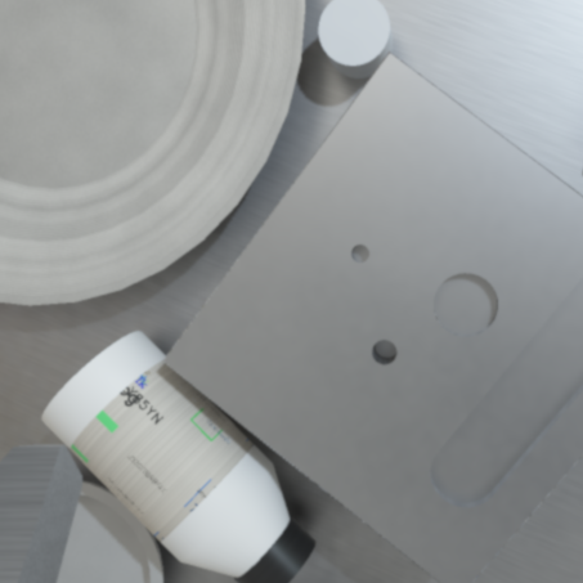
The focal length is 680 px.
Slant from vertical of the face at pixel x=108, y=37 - 90°
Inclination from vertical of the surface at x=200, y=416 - 19°
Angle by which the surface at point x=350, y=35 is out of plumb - 90°
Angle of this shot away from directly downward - 12°
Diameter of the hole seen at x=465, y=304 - 2 cm
